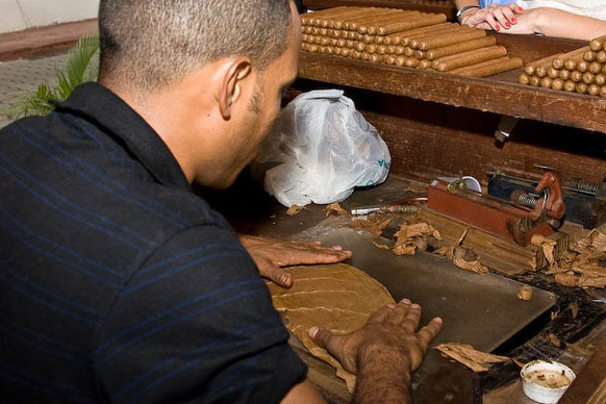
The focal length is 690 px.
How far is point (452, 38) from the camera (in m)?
2.90
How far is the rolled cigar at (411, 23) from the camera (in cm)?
303.3
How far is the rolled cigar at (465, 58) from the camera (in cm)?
281.2
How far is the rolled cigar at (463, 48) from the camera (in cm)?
289.2
